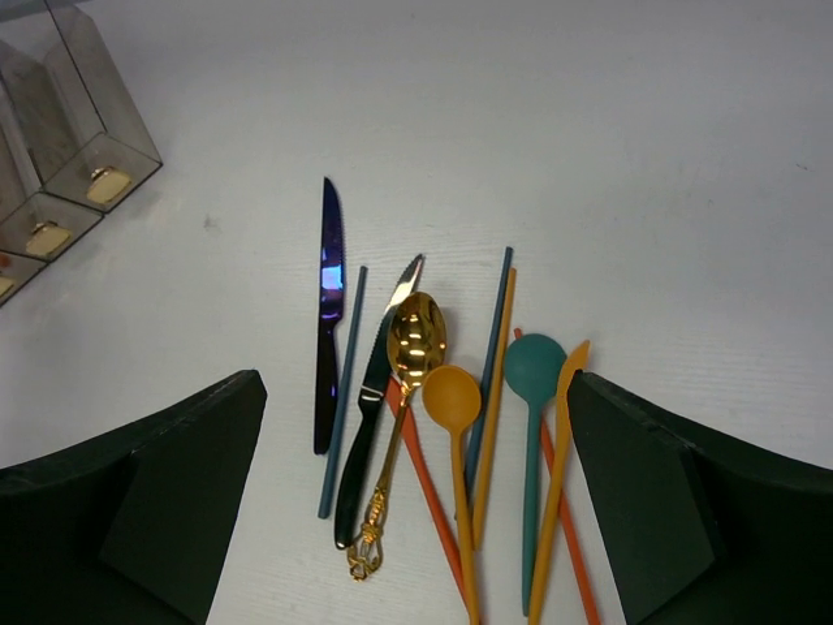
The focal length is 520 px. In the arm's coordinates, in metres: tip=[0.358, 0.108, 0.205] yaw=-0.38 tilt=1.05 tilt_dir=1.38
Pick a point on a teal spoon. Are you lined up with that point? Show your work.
Teal spoon: pixel (534, 361)
Going straight down, the gripper lands at: (510, 390)
Gap right in the picture ~ 0.015 m
Gap up in the picture ~ 0.018 m
Picture right, in the arm's axes = (cos(yaw), sin(yaw)) = (cos(-0.38), sin(-0.38)) = (0.929, -0.371)
Picture up, in the arm's axes = (-sin(yaw), cos(yaw)) = (0.371, 0.929)
Move = gap right * picture right + gap up * picture up = 0.015 * (0.929, -0.371) + 0.018 * (0.371, 0.929) = (0.021, 0.011) m
Goal = tip + move = (0.358, 0.108) + (0.021, 0.011) = (0.379, 0.119) m
Distance to move = sqrt(0.021**2 + 0.011**2) = 0.024 m
Lined up (within 0.02 m)? 0.024 >= 0.02, so no
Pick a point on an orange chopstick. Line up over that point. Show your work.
Orange chopstick: pixel (574, 546)
Going straight down, the gripper lands at: (510, 390)
Gap right in the picture ~ 0.035 m
Gap up in the picture ~ -0.095 m
Picture right, in the arm's axes = (cos(yaw), sin(yaw)) = (cos(-0.38), sin(-0.38)) = (0.929, -0.371)
Picture up, in the arm's axes = (-sin(yaw), cos(yaw)) = (0.371, 0.929)
Move = gap right * picture right + gap up * picture up = 0.035 * (0.929, -0.371) + (-0.095) * (0.371, 0.929) = (-0.003, -0.101) m
Goal = tip + move = (0.358, 0.108) + (-0.003, -0.101) = (0.355, 0.007) m
Distance to move = sqrt((-0.003)**2 + (-0.101)**2) = 0.101 m
Lined up before moving (within 0.02 m)? 0.101 >= 0.02, so no
